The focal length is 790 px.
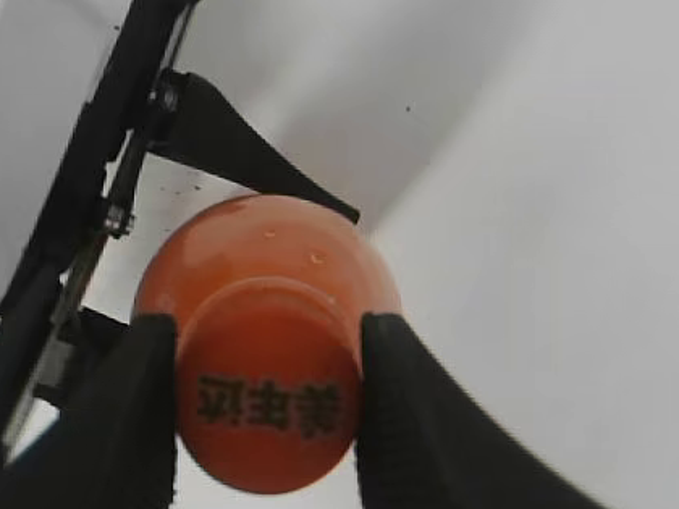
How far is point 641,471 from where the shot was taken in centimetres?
38.6

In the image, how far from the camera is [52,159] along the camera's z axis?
0.157m

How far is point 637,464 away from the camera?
38.6 centimetres

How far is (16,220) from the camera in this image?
0.510ft

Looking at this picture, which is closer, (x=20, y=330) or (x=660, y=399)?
(x=20, y=330)

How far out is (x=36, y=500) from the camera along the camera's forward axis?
73mm

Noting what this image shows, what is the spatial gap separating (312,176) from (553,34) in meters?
0.124

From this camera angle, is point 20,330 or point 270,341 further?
point 20,330

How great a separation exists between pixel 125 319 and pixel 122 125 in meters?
0.154

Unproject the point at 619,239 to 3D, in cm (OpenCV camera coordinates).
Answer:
(12.6, -0.7, 37.2)

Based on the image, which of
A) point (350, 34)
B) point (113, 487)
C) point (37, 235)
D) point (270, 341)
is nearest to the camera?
point (113, 487)

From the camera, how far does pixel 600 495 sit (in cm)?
38.6

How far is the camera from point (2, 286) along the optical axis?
15.8cm

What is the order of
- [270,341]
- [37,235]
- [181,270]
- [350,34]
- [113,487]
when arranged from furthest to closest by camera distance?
1. [350,34]
2. [37,235]
3. [181,270]
4. [270,341]
5. [113,487]

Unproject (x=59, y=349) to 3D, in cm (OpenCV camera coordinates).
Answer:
(-8.6, 2.9, 24.0)

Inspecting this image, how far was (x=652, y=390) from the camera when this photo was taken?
38.2cm

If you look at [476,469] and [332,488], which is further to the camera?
[332,488]

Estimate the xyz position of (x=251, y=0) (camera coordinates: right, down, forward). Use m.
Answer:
(-0.040, -0.114, 0.351)

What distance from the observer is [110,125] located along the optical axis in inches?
8.83

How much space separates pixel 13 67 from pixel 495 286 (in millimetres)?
266

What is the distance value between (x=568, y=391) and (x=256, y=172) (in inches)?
7.94

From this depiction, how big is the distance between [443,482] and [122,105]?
7.07 inches

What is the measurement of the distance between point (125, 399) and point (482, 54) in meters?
0.302
